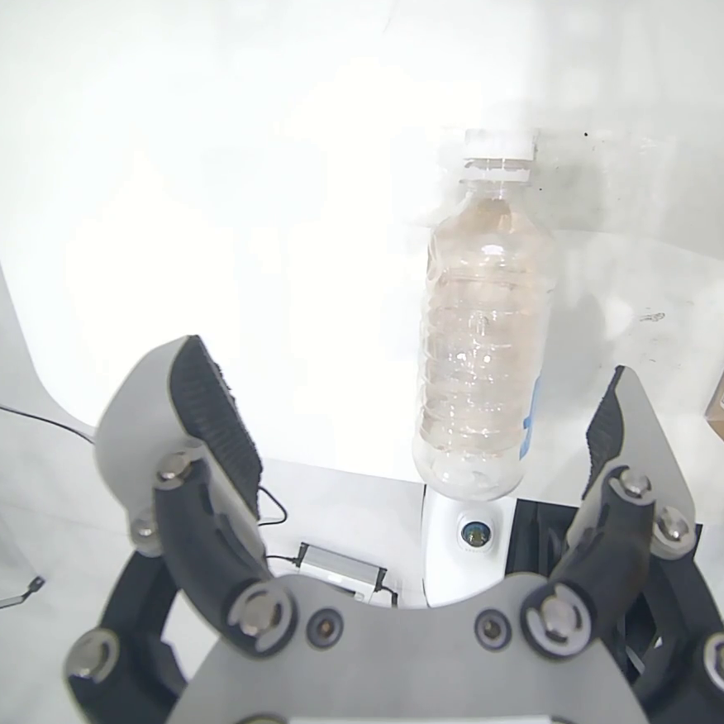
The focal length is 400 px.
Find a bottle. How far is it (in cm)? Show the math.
Position in the image: (485, 340)
Edge pixels: (466, 500), (506, 136)
Size in pixels = √((506 − 466)² + (500 − 136)²) = 366 px
True size ≈ 17.2 cm
Depth = focal length × true size / size in pixels = 400 × 17.2 / 366 = 18.8 cm
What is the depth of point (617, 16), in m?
0.165
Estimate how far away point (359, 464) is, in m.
0.292
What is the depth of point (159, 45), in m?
0.192
